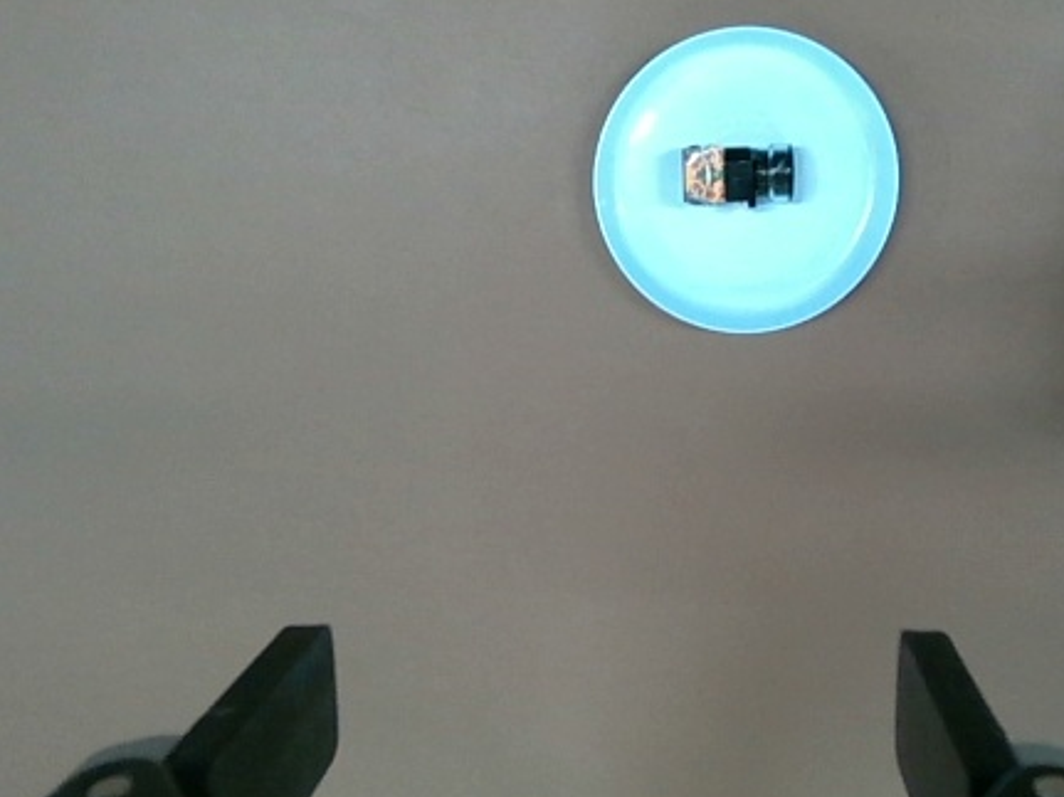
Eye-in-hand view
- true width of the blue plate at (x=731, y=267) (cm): 18.6
